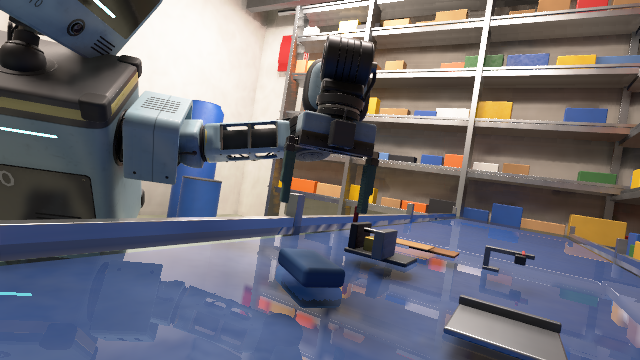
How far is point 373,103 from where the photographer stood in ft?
15.842

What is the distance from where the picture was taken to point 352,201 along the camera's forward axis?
4.744m

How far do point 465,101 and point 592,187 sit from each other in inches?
69.43

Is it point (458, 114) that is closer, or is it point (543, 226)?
point (543, 226)

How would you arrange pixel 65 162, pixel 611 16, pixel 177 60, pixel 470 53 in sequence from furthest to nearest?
pixel 177 60 > pixel 470 53 > pixel 611 16 > pixel 65 162

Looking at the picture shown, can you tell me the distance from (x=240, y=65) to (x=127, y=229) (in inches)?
263.29

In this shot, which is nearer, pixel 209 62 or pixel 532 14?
pixel 532 14

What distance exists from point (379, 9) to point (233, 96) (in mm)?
3181

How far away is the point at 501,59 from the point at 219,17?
15.369 ft

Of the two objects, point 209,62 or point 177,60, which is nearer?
point 177,60

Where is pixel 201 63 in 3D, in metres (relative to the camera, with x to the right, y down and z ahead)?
(-2.041, -2.006, 5.971)

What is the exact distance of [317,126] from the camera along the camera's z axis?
484 mm

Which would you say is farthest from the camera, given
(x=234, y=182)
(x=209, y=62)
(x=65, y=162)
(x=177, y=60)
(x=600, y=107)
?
(x=234, y=182)

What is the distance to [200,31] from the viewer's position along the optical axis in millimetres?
5868

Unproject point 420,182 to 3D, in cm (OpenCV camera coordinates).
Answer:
(138.9, 3.5, 479.3)

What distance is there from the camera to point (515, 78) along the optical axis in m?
4.004

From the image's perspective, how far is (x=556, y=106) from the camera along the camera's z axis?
13.382 ft

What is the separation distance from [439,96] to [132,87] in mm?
4584

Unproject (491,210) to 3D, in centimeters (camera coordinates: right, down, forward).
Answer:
(214.2, 38.1, 433.0)

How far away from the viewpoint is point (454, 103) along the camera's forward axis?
4.654 m

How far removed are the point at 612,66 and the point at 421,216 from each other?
2.819 m

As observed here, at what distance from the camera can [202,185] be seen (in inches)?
165.54

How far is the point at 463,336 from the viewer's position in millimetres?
370
